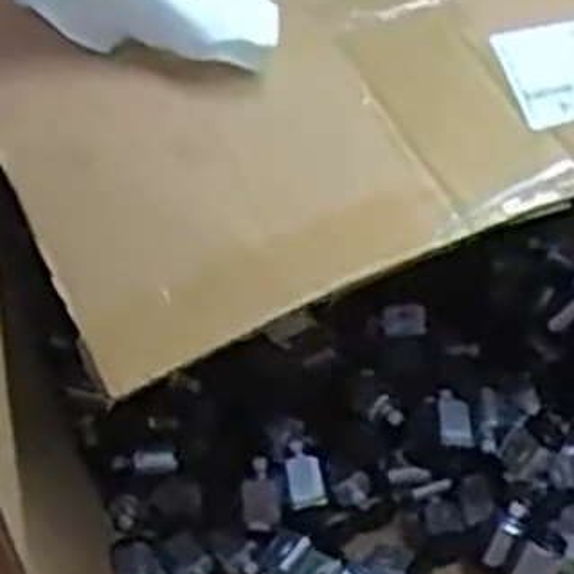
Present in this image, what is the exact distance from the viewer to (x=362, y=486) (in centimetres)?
56.3

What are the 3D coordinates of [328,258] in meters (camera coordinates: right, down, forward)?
(0.013, -0.009, 0.399)

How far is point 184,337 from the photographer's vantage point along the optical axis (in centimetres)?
39.0

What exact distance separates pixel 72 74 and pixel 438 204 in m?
0.143

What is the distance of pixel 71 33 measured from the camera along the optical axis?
473 millimetres

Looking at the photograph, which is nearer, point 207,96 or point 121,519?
point 207,96

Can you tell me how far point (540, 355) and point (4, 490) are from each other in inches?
11.39

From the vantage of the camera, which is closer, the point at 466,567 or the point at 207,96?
the point at 207,96

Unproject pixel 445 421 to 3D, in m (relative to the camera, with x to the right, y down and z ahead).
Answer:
(0.067, 0.057, 0.538)

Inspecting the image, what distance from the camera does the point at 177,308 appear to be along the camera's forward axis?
0.398 meters

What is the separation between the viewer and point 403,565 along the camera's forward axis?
0.539 meters

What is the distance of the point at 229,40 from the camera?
442 mm

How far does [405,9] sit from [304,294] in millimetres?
136

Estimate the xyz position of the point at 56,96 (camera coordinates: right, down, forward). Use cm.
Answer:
(-7.7, -6.4, 46.0)

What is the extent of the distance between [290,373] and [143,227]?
0.614 ft

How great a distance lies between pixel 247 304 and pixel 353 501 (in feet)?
0.646

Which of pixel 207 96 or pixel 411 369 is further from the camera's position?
pixel 411 369

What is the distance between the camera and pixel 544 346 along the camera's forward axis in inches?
23.66

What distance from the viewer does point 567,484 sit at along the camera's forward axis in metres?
0.544

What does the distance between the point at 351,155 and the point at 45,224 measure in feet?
0.327

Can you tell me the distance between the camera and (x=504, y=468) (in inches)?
21.41
